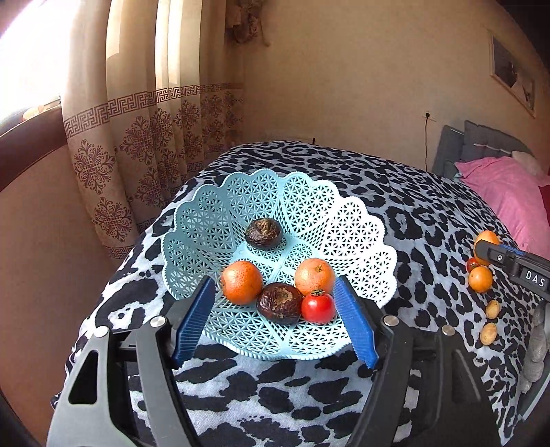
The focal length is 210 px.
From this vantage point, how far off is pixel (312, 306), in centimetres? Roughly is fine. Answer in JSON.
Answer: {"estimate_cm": 16}
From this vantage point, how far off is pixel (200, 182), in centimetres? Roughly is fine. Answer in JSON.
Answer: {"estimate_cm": 31}
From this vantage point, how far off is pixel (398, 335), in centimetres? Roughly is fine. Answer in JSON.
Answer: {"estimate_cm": 6}
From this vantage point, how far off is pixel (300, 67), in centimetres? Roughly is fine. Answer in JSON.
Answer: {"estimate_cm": 122}
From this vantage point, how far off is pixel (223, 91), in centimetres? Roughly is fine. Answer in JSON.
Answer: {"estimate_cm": 114}
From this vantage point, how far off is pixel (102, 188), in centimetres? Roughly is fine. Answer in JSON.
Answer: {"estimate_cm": 40}
